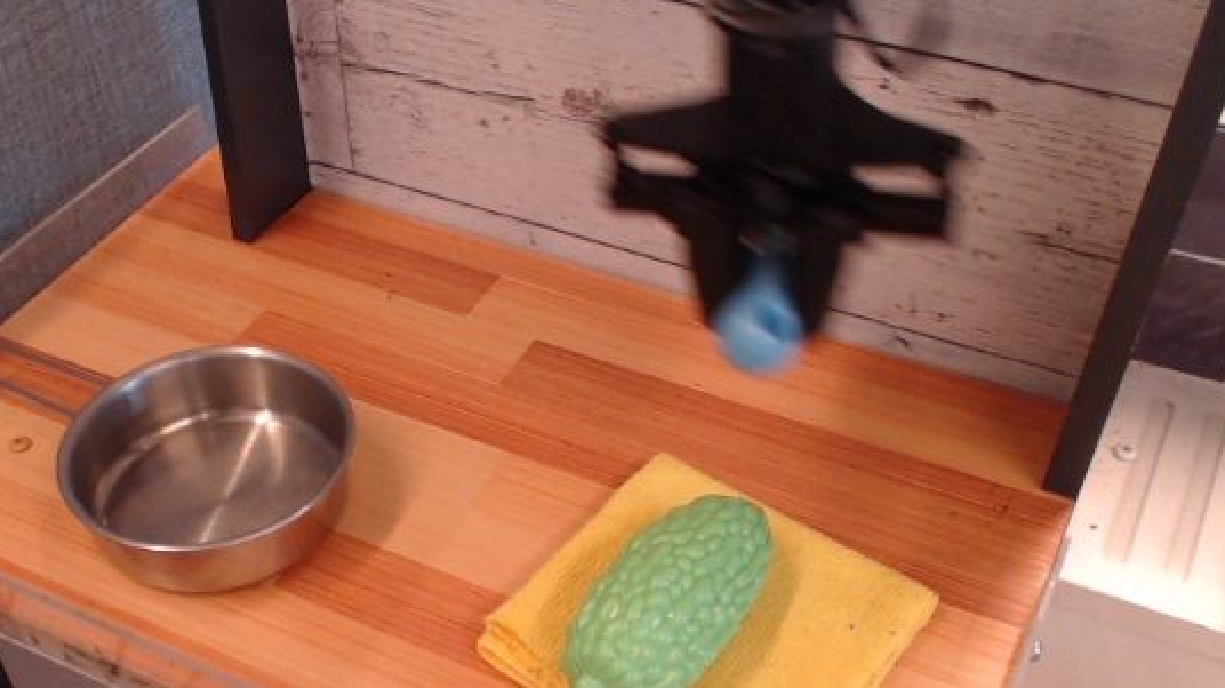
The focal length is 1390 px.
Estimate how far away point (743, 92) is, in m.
0.380
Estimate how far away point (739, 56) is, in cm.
37.2
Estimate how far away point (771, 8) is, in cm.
35.9
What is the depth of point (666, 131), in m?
0.406
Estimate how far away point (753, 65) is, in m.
0.373
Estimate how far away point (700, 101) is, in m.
0.415
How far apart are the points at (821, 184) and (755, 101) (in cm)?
4.2
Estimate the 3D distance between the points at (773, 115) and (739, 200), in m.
0.036
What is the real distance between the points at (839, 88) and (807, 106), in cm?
4.0
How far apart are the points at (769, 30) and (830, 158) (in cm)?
4.9
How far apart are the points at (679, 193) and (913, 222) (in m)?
0.069
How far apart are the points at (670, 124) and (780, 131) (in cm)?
3.7
